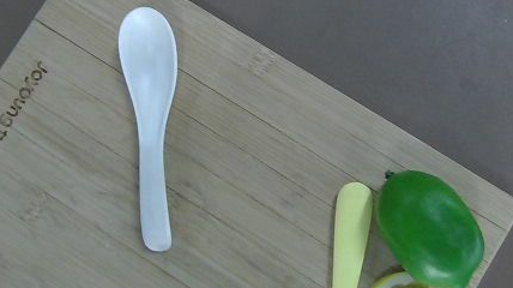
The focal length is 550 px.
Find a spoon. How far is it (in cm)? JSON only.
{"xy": [149, 121], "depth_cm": 33.9}
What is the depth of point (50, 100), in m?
0.357
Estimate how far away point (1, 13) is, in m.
0.380
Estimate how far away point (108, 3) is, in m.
0.362
